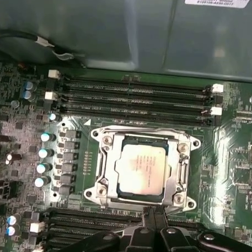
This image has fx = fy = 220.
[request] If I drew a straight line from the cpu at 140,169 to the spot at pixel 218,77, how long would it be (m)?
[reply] ~0.112 m
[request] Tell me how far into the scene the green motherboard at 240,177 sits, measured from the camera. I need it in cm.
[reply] Estimated at 19.4 cm.
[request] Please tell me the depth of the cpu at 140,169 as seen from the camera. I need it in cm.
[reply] It's 19.4 cm away.
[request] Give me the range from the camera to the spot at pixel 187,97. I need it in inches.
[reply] Depth: 7.9 in.
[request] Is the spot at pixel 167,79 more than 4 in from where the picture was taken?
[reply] Yes
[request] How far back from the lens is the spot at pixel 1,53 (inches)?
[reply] Around 7.3 in.
